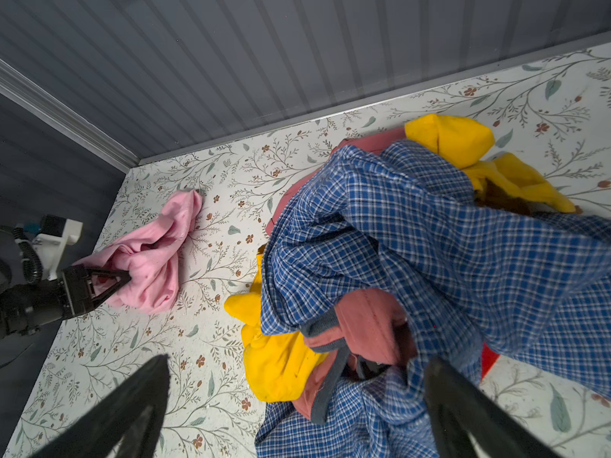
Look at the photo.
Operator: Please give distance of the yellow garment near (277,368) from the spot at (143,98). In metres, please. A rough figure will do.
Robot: 0.62 m
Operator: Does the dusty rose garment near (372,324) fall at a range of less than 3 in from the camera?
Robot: no
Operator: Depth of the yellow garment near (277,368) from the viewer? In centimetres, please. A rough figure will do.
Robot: 25 cm
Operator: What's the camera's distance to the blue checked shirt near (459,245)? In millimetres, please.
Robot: 153 mm
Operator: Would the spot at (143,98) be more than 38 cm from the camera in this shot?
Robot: yes
